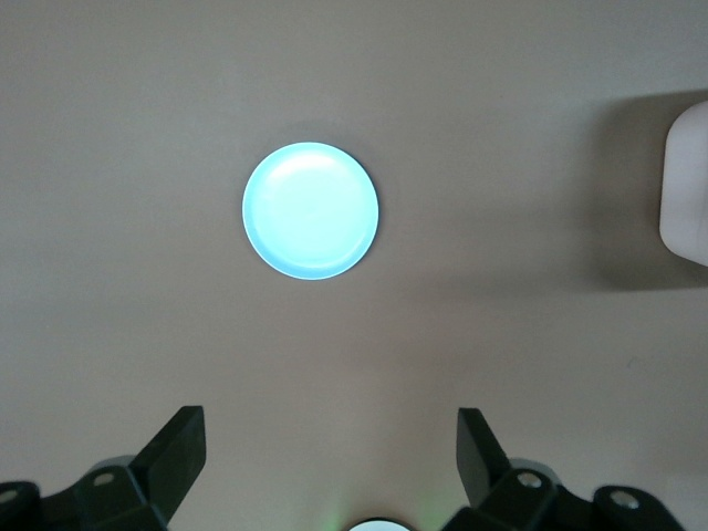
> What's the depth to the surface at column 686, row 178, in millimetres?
498 millimetres
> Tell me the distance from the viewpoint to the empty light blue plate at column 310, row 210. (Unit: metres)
0.589 metres
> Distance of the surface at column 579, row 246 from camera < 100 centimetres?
Yes
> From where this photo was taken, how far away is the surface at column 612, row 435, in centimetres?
64.6 centimetres
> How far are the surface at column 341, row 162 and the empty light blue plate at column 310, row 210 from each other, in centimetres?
7.8 centimetres
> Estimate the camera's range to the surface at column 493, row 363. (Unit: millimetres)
630 millimetres
